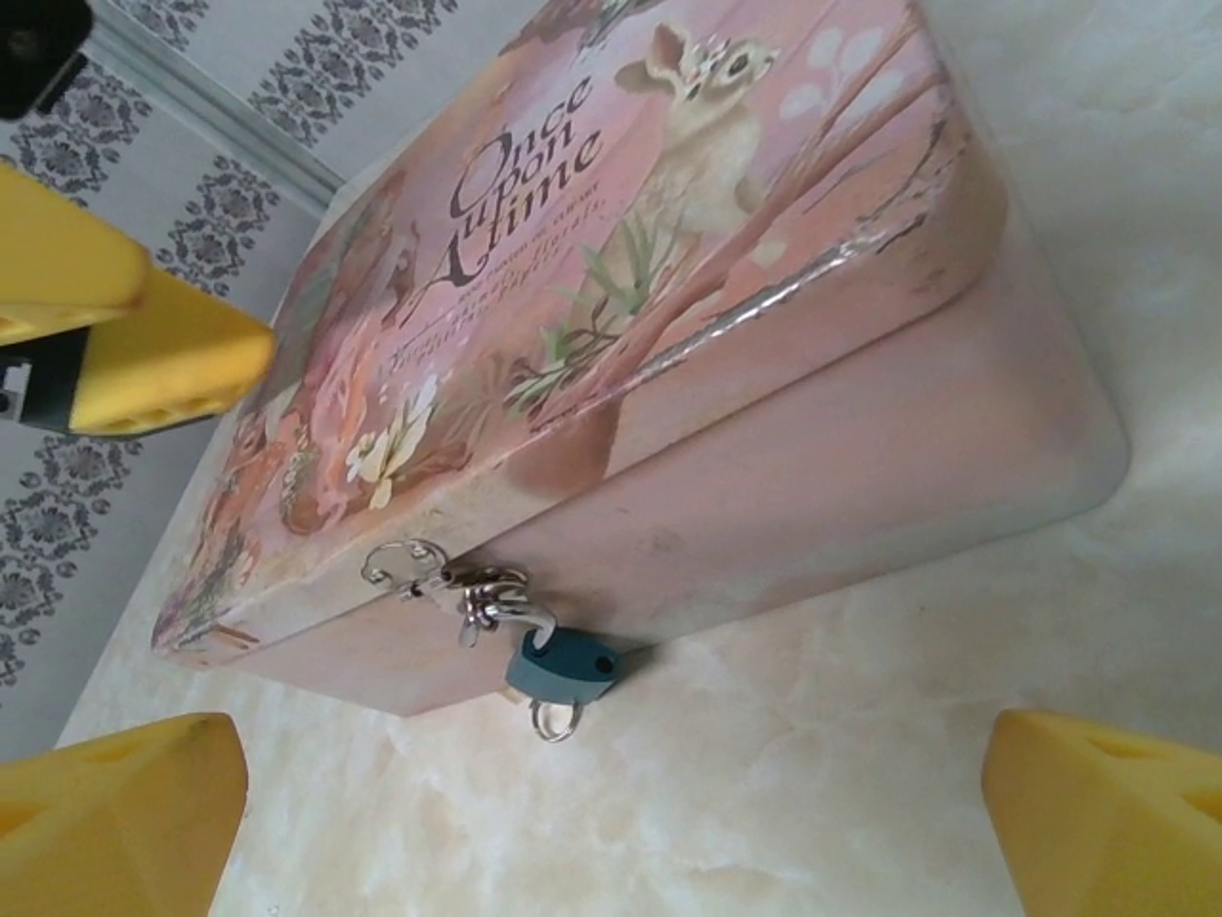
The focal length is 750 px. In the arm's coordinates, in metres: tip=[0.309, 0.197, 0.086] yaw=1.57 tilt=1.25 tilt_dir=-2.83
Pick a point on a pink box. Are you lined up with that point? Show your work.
Pink box: at (690, 335)
Going straight down, the gripper lands at: (898, 846)
Gap right in the image ~ 0.025 m, ignoring height (the point only appears left of the landing spot because of the viewpoint)
Gap up in the image ~ 0.049 m
Image right, in the arm's axes = (cos(yaw), sin(yaw)) = (cos(1.57), sin(1.57)) = (0.001, 1.000)
Image up, in the arm's axes = (-sin(yaw), cos(yaw)) = (-1.000, 0.001)
Move = gap right * image right + gap up * image up = 0.025 * (0.001, 1.000) + 0.049 * (-1.000, 0.001) = (-0.049, 0.025) m
New position = tip + move = (0.309, 0.197) + (-0.049, 0.025) = (0.260, 0.222) m
Distance to move = sqrt((-0.049)**2 + 0.025**2) = 0.055 m
Lined up (within 0.02 m)? 0.055 >= 0.02, so no
